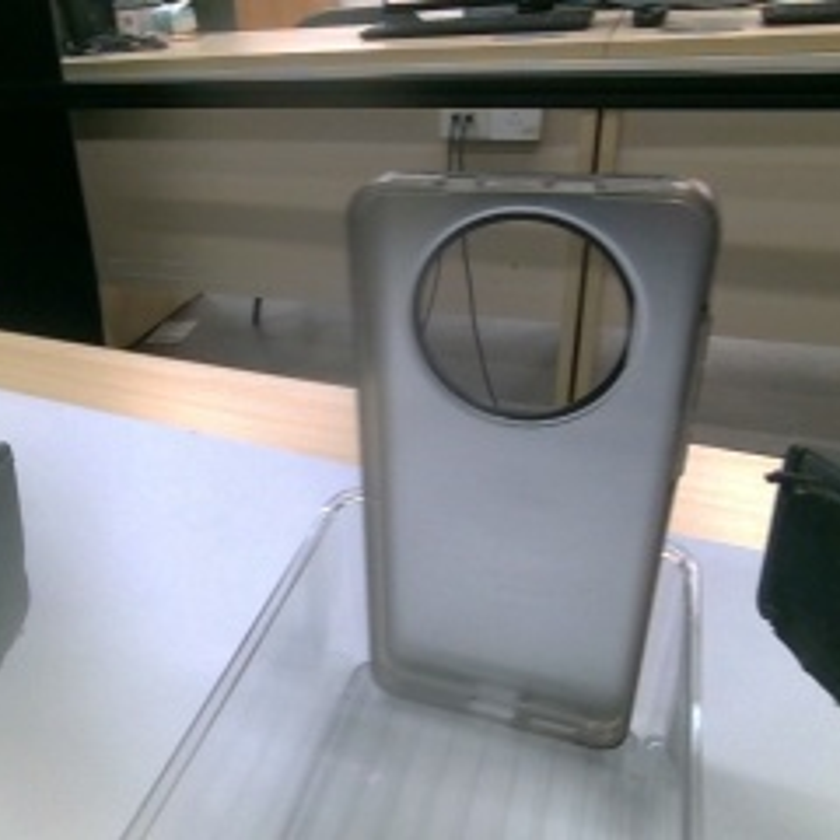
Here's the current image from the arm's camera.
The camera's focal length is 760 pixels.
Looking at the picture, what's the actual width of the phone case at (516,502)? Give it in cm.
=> 7.9 centimeters
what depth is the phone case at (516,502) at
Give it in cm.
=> 20.1 centimeters
